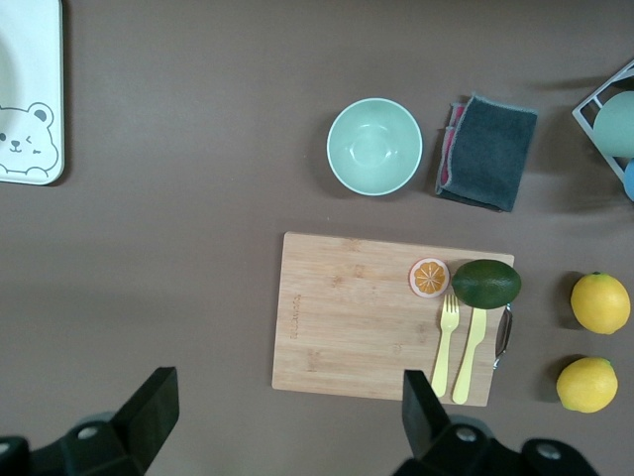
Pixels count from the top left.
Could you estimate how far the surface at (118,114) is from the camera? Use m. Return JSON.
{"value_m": 0.527}

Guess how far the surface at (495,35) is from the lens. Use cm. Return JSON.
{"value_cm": 50.9}

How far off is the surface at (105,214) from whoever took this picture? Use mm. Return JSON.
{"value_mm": 548}

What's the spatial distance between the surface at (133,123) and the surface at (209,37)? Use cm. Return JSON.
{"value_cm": 15.8}

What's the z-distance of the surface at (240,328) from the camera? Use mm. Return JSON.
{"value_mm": 574}

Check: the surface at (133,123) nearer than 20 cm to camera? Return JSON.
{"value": false}

